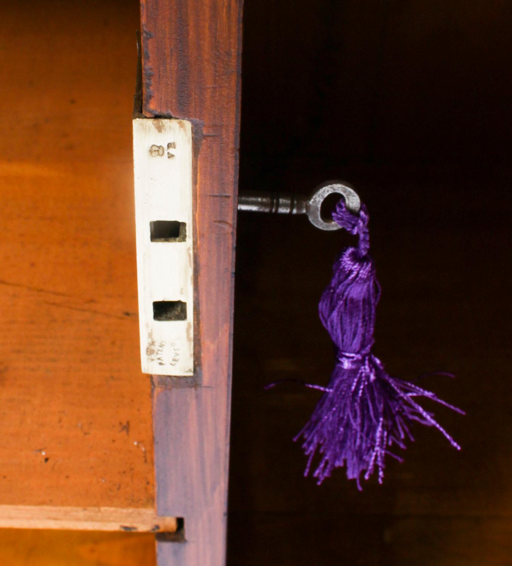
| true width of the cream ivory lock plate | 1.5 cm. |
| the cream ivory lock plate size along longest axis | 7.0 cm. |
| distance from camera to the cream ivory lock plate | 19.9 cm. |
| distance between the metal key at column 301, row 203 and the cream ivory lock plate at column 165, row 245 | 4.8 cm. |
